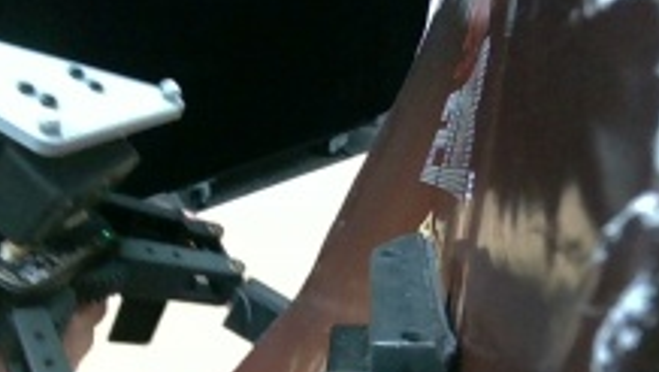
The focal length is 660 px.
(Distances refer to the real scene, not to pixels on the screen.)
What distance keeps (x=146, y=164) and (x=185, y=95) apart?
172 mm

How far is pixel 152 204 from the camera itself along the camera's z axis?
10.38 inches

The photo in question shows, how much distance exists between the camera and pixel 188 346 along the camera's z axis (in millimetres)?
356

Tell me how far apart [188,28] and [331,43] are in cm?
34.0

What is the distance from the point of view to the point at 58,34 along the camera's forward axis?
48.95 inches

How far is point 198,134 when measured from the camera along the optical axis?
1486mm

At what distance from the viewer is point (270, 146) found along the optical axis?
161.1cm

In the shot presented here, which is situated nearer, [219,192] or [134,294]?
[134,294]

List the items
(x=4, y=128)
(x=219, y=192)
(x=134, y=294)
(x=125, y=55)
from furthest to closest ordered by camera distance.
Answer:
(x=219, y=192) > (x=125, y=55) > (x=134, y=294) > (x=4, y=128)

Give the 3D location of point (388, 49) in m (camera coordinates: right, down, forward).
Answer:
(0.149, -0.330, 1.640)

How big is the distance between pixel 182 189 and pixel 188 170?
0.047m

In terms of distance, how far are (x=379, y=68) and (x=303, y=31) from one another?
0.242 meters

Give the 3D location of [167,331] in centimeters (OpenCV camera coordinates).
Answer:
(-8.9, 8.1, 36.9)

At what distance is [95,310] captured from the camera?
0.825ft

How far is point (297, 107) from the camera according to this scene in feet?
5.215

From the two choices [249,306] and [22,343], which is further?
[249,306]

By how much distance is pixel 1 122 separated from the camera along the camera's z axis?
19.2 cm

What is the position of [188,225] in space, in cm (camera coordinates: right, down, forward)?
(-5.6, 1.6, 26.9)

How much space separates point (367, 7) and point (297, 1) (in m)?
0.184

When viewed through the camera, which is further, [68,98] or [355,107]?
[355,107]

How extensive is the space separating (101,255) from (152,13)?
3.799ft

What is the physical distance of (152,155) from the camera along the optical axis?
57.01 inches

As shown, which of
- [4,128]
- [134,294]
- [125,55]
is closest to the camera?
[4,128]
